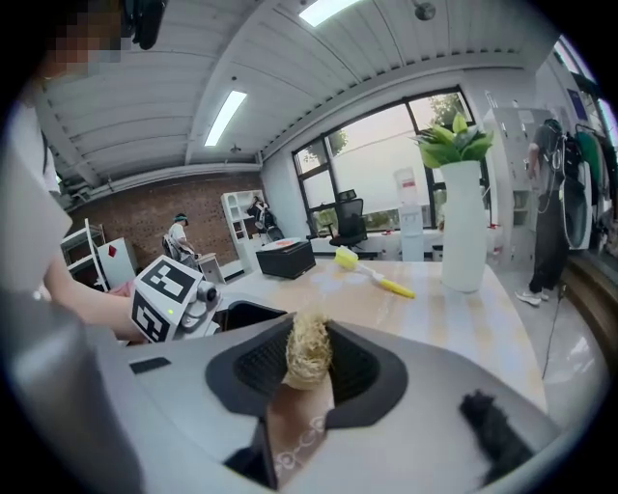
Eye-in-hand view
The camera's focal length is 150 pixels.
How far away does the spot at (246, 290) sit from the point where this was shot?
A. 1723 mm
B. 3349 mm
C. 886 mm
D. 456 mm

D

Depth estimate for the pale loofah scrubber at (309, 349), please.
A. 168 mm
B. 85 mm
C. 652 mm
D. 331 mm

B

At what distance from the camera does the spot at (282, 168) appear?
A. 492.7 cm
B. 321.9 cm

B

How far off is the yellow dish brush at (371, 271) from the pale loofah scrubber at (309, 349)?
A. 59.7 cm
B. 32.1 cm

B

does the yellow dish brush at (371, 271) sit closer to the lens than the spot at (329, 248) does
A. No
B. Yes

B

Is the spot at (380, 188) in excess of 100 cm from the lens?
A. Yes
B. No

A

